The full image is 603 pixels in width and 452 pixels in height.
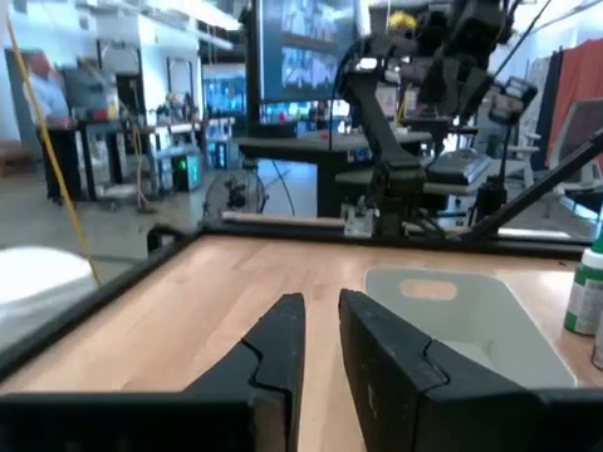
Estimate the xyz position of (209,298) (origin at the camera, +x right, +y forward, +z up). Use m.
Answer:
(-0.123, 0.533, -0.096)

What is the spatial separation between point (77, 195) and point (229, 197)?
5.693ft

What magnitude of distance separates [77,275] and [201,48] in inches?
167.86

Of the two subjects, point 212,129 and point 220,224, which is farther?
point 212,129

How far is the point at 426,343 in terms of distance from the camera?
0.075 metres

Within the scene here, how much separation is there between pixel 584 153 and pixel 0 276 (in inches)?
54.97

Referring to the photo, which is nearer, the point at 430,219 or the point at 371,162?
the point at 430,219

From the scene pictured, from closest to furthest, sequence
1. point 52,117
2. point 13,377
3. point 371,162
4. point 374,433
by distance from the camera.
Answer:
point 374,433, point 13,377, point 371,162, point 52,117

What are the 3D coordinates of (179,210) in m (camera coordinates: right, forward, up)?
(-1.185, 3.875, 0.151)

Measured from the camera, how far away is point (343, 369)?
0.396 m

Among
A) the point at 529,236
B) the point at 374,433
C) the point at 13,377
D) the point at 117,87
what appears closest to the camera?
the point at 374,433

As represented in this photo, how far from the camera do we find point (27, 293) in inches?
40.07

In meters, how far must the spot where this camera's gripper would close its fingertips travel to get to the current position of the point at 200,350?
0.345

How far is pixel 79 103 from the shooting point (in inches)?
149.54

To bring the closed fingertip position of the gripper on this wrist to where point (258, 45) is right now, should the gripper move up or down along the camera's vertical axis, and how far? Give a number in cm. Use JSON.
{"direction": "up", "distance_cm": 53.9}

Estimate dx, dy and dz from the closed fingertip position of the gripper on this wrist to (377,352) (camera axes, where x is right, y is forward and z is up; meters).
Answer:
(0.010, -0.033, -0.003)

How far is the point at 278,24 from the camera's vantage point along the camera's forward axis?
122.2 cm

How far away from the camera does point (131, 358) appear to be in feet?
1.309

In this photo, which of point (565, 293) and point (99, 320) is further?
point (565, 293)

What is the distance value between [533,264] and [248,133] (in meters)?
0.928

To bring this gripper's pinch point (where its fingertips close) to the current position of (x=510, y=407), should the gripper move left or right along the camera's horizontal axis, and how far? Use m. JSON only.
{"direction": "right", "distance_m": 0.016}

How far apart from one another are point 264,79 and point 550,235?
850 millimetres

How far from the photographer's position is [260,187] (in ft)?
11.287

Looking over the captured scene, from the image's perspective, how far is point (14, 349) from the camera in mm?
384

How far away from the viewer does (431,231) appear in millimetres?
753

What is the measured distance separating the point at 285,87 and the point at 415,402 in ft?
4.382

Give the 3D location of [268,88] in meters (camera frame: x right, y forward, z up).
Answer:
(-0.103, 1.233, 0.417)
